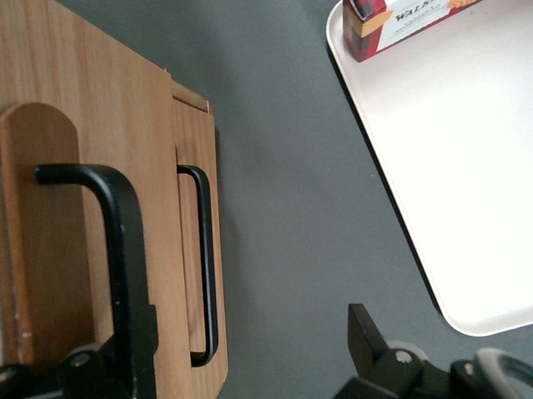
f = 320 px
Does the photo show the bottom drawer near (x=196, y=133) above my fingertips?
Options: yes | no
yes

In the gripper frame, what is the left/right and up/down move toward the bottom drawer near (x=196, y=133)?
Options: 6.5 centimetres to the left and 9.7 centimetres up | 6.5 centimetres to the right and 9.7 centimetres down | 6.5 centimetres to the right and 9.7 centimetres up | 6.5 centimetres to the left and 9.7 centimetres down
6.5 centimetres to the left and 9.7 centimetres up

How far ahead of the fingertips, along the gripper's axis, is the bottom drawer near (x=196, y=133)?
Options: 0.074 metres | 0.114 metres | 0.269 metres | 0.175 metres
0.175 metres

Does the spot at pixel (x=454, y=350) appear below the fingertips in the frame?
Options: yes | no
yes

